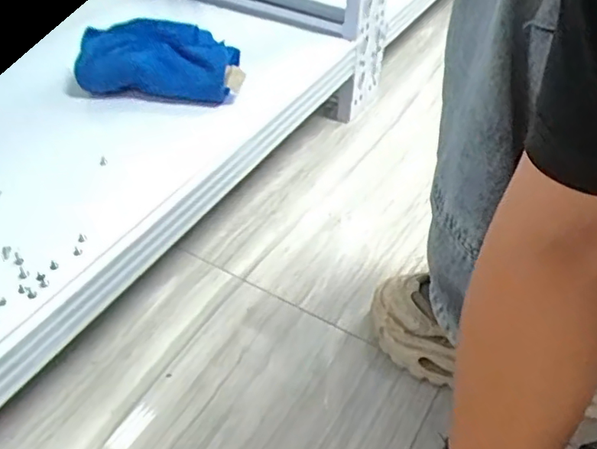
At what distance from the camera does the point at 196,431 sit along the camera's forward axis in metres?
0.543

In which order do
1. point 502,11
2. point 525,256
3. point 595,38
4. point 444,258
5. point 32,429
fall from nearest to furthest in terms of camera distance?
point 595,38 < point 525,256 < point 502,11 < point 444,258 < point 32,429

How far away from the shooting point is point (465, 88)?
0.383 m

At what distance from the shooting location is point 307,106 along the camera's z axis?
29.76 inches

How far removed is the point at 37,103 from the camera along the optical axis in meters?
0.713

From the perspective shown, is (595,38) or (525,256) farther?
(525,256)

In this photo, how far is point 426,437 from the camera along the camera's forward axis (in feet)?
1.775

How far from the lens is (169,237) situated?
1.917ft

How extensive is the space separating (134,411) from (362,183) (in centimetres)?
43.6

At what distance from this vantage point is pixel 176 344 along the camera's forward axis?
24.34 inches

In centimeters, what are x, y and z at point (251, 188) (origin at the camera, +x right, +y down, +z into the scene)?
(-6.5, -5.0, 78.7)

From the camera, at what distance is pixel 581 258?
292 millimetres

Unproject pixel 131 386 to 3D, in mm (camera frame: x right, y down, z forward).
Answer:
(-172, 166, 579)

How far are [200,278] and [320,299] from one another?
0.483ft

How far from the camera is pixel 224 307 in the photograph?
0.653 m

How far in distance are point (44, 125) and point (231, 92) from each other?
0.823 feet

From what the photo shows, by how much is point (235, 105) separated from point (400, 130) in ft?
1.028

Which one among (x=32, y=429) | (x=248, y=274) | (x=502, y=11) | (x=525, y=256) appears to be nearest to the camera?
(x=525, y=256)

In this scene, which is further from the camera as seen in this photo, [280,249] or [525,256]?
[280,249]

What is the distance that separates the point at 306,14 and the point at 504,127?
0.675 m

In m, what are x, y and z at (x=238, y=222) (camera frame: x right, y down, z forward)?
(-0.079, -0.002, 0.744)

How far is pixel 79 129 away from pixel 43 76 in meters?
0.076

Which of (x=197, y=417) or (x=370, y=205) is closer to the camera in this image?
(x=197, y=417)
